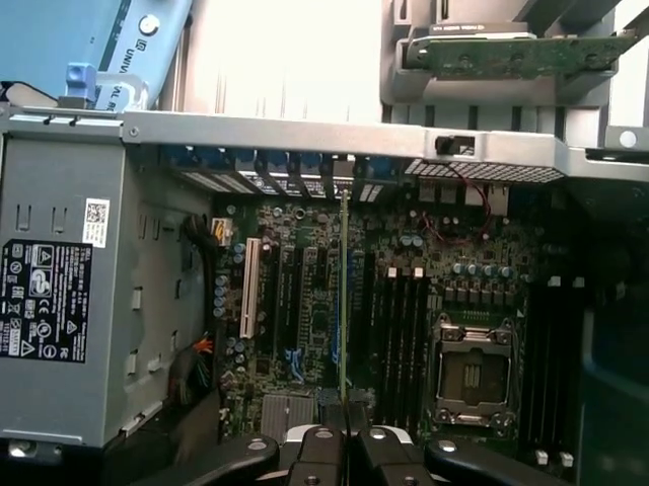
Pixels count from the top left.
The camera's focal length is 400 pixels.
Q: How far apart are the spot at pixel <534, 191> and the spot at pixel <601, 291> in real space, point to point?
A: Roughly 96 mm in a straight line.
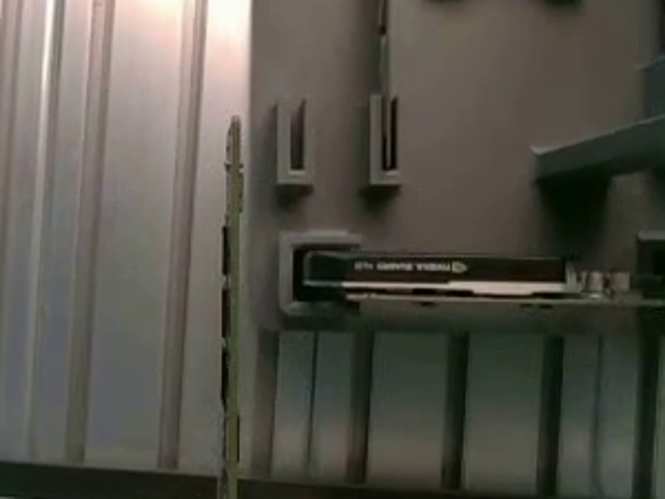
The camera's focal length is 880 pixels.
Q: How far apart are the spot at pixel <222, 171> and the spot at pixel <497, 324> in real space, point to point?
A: Roughly 132 mm in a straight line.
